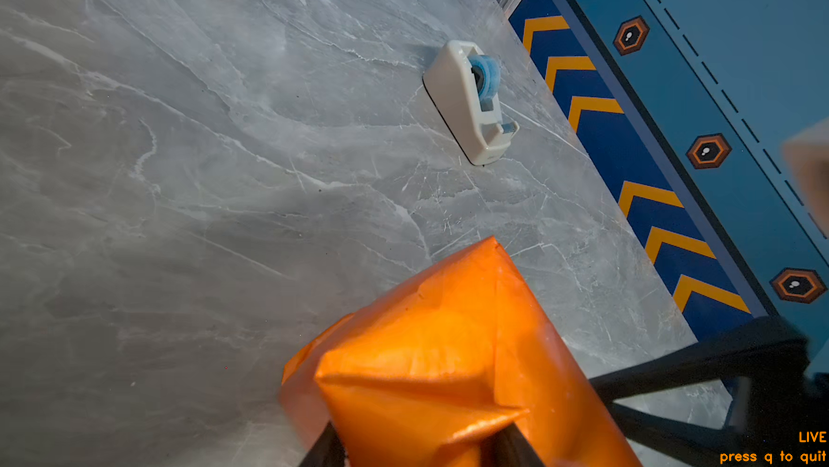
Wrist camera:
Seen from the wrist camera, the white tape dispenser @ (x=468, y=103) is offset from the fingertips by 5.4 centimetres to the right.
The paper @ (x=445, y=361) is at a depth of 9.2 centimetres.
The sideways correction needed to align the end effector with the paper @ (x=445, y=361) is 0.8 centimetres to the right.
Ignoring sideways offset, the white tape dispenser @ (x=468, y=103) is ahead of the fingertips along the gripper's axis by 29.8 centimetres.
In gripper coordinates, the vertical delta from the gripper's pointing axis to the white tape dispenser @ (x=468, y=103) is 7.4 centimetres up.
